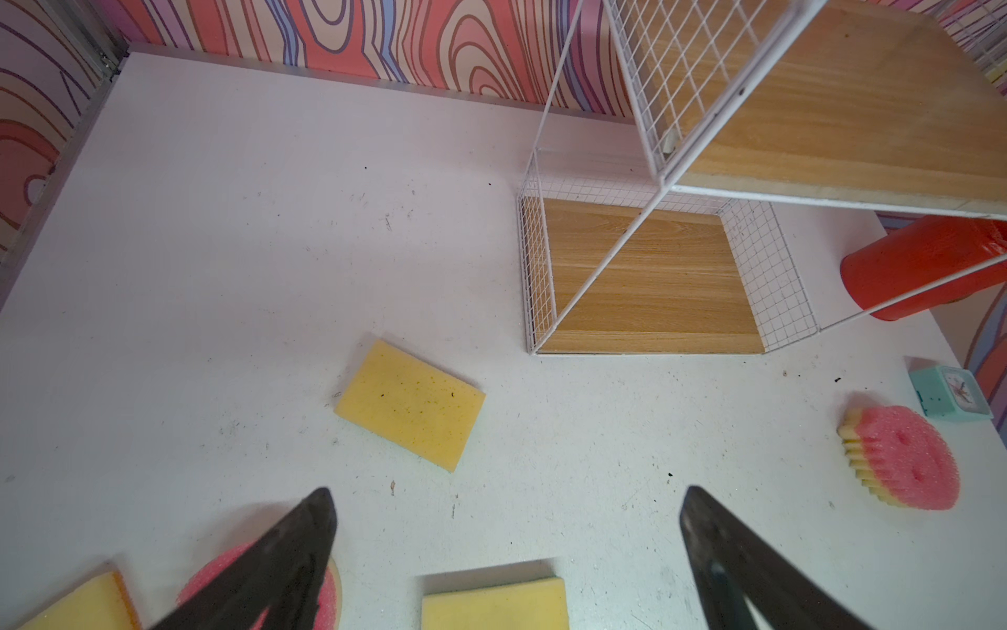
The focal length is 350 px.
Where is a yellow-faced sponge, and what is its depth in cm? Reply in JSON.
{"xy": [411, 403], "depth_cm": 31.4}
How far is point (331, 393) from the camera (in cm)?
32.3
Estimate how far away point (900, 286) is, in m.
0.453
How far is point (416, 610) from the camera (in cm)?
27.5
